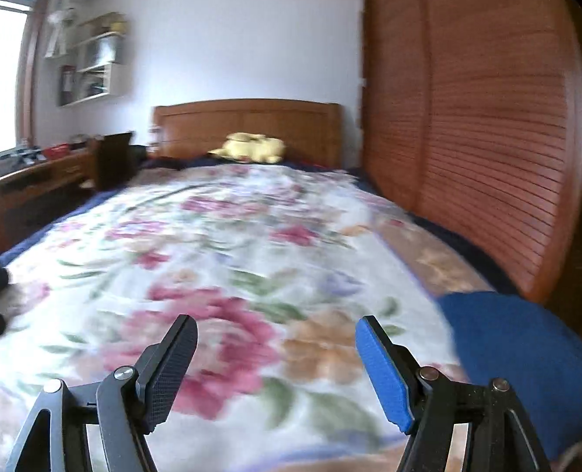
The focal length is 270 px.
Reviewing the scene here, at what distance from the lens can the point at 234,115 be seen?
1.753m

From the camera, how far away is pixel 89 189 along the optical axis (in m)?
1.366

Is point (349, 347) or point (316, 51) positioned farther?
point (316, 51)

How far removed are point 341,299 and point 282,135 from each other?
5.126ft

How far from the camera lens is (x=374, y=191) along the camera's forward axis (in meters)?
1.355

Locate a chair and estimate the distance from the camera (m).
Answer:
[115, 157], 1.308 m

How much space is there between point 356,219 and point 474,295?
455mm

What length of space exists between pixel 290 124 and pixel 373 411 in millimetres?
1830

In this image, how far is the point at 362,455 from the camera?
207mm

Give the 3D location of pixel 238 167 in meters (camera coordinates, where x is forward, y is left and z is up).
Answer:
(1.594, 0.313, 0.418)

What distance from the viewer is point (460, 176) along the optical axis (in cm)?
70.8

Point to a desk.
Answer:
(25, 179)

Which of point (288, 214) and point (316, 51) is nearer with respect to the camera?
point (288, 214)

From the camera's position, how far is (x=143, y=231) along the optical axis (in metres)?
0.756

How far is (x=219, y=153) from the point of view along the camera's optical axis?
161.4 cm

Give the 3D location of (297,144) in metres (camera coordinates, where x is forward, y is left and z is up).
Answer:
(1.826, -0.049, 0.644)

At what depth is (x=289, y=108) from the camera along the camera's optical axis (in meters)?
1.772

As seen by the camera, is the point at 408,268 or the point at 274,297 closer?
the point at 274,297

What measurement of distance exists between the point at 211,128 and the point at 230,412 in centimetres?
185.5
